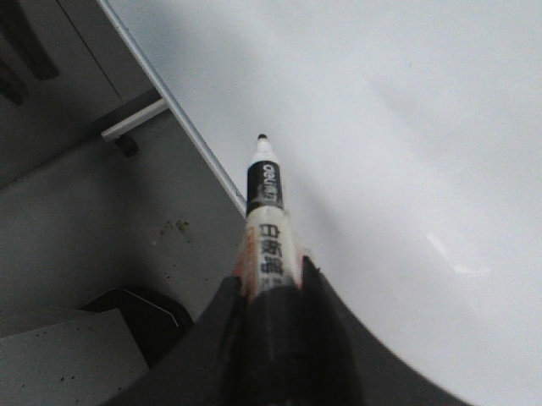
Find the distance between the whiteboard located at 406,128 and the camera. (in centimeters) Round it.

28 centimeters

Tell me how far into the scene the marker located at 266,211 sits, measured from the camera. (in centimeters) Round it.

14 centimeters

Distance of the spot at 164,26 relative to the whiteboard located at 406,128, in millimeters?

308 millimeters

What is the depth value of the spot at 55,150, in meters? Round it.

1.26 meters

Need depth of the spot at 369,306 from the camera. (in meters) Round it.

0.34 meters

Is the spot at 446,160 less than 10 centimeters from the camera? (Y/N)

N

